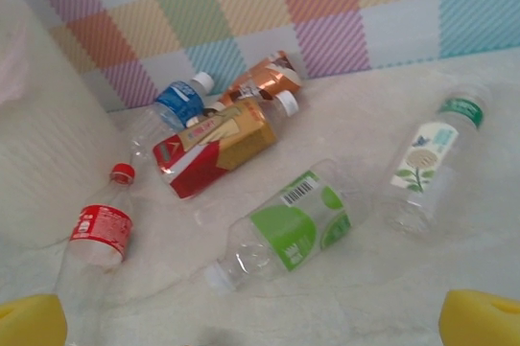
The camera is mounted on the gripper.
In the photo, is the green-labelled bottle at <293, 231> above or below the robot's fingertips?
above
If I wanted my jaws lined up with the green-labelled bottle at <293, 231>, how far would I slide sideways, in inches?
right 1.5 inches
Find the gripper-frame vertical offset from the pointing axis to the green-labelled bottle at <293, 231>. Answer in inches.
down 4.6 inches
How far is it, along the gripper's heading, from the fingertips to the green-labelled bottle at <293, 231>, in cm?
19.8 centimetres
